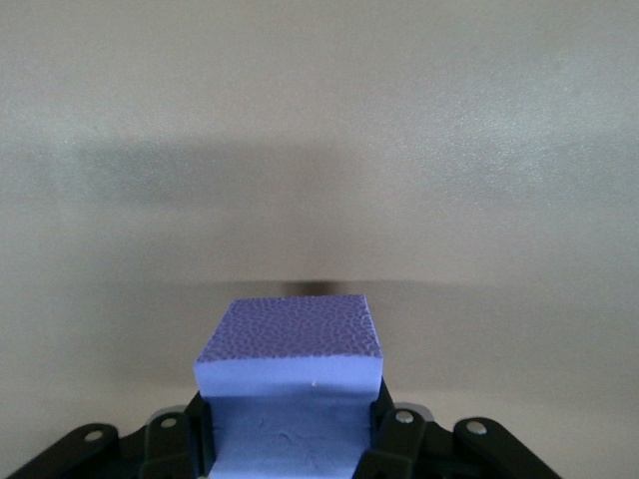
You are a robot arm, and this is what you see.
**Question:** Give the depth of the point at (534,335) relative to the camera. (in cm) Number only.
**Answer:** 20.6

**Question:** Looking at this photo, what's the depth of the point at (37,315) in cm? Number only.
**Answer:** 22.0

**Question:** Would you say the purple block near (290,395) lies more than 28 centimeters from where the camera is? Return a boolean.
**Answer:** false

**Question:** Estimate how far the purple block near (290,395) lies from the point at (534,335) in the physical scene. (in cm) Number only.
**Answer:** 14.8

**Question:** Distance between the point at (562,233) and the point at (157,440) please
(in cm) Number only.
**Answer:** 19.8

**Question:** The point at (143,147) and the point at (113,406): distance in cm? Number only.
**Answer:** 15.3

